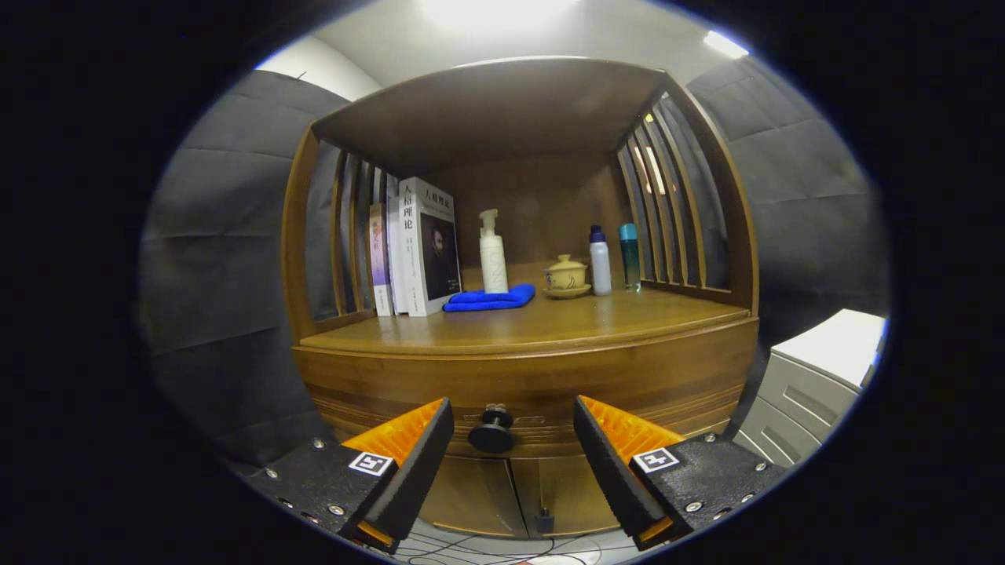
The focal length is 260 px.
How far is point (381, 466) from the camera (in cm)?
6.1
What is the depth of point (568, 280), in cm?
44.4
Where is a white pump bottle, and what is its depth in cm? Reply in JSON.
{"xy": [490, 244], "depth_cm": 47.5}
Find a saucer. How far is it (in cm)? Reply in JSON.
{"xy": [560, 293], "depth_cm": 44.4}
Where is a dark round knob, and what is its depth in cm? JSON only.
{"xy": [490, 438], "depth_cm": 17.9}
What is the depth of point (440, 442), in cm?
11.2
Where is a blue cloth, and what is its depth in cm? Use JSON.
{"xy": [476, 300], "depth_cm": 43.6}
